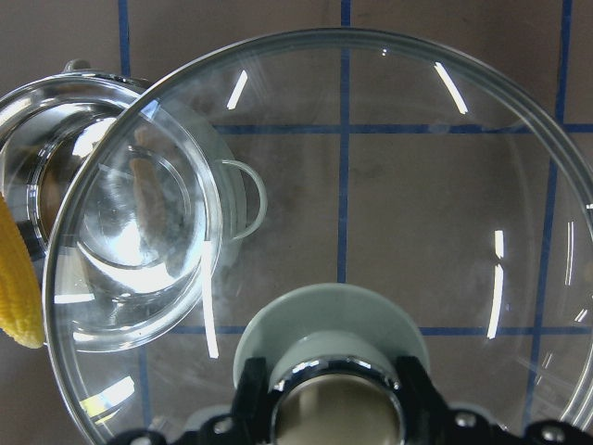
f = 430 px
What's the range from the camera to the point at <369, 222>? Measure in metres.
0.50

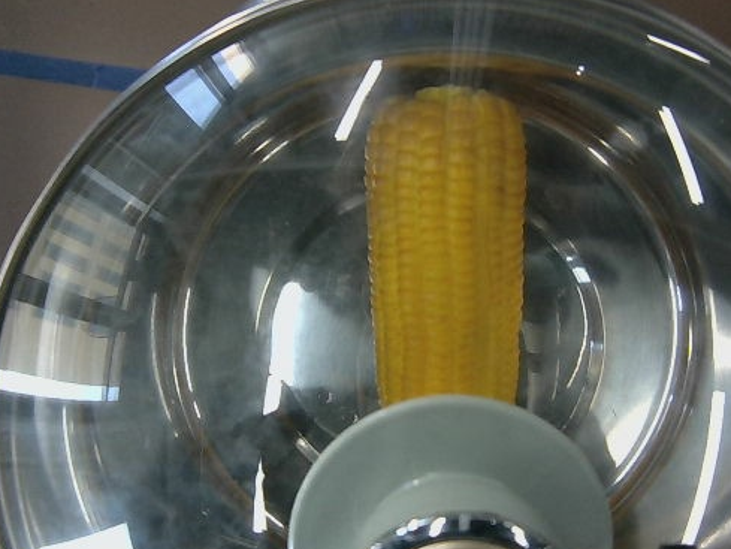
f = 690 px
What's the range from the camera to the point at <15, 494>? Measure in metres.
0.19

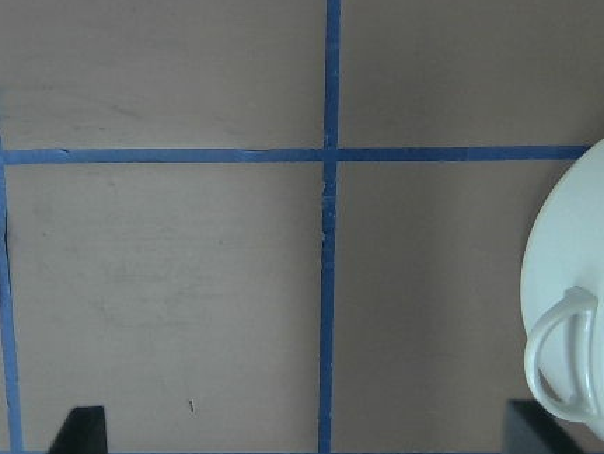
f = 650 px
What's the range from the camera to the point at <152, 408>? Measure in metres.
0.50

